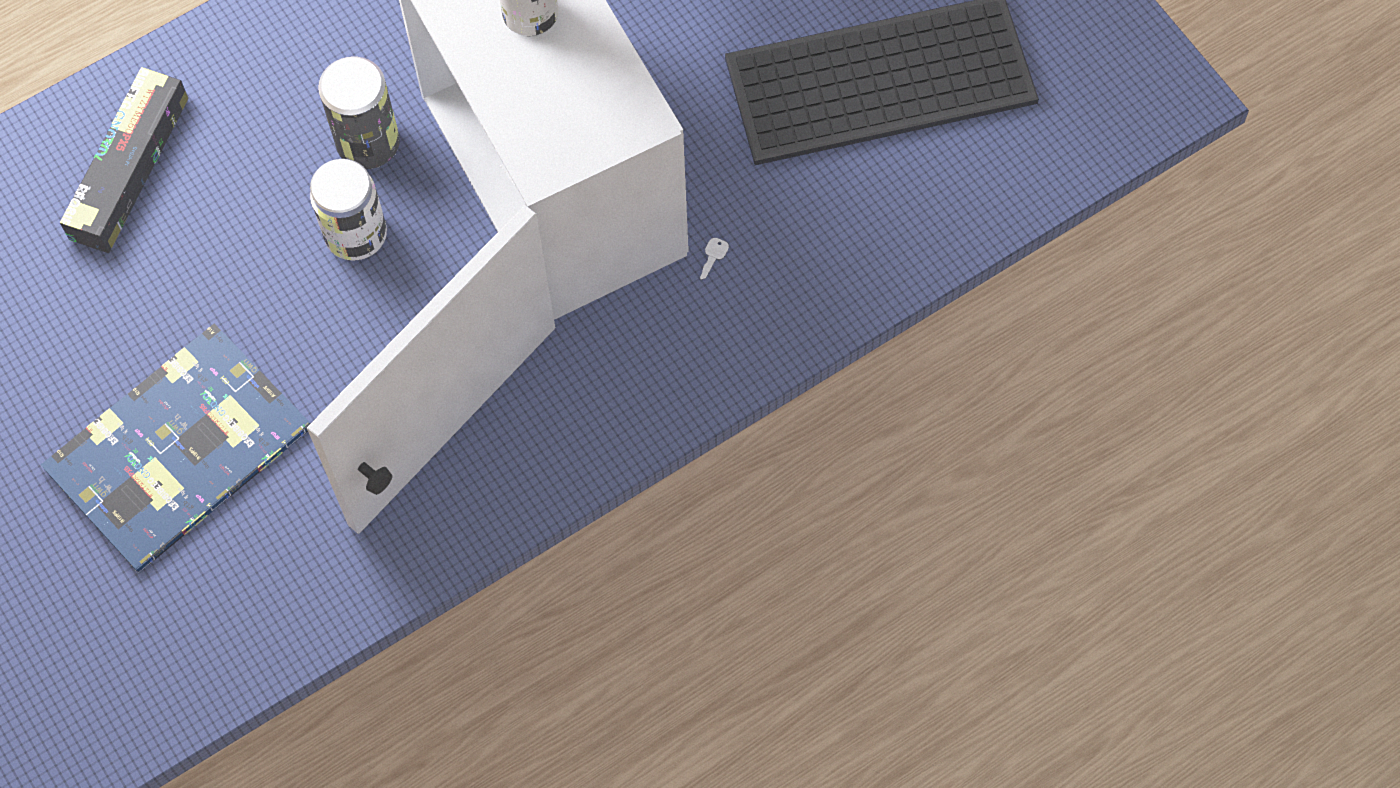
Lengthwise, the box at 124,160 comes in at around 0.20 metres.
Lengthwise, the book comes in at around 0.22 metres.
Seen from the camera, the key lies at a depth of 2.52 metres.
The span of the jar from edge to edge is 0.06 metres.
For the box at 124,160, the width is 0.06 metres.
